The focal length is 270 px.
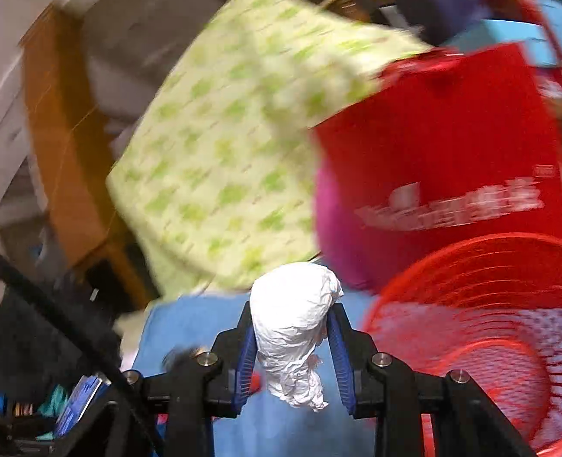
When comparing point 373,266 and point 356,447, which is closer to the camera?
point 356,447

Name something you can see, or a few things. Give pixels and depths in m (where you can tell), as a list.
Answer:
- mesh basket [503,323]
- bag [438,141]: 0.219 m
- crumpled tissue [293,323]: 0.105 m

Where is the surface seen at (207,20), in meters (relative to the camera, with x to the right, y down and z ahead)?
(-0.942, -2.601, 2.470)

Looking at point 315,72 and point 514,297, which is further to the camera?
point 315,72

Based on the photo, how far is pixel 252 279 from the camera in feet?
3.166

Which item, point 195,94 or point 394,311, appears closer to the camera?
point 394,311

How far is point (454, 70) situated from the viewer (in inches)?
6.75

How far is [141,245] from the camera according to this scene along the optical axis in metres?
1.224

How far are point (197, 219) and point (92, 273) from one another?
63.8cm

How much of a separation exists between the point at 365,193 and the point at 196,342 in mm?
616

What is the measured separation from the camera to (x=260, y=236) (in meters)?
1.069

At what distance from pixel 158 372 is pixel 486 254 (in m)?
0.765

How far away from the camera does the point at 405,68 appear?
0.370m

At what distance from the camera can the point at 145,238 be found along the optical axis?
120.1 centimetres

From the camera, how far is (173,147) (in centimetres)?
115.8

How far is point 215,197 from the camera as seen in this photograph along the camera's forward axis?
1156 mm

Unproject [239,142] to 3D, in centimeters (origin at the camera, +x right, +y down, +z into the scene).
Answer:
(-18.3, -37.9, 111.7)

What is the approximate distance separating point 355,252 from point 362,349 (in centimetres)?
44.0
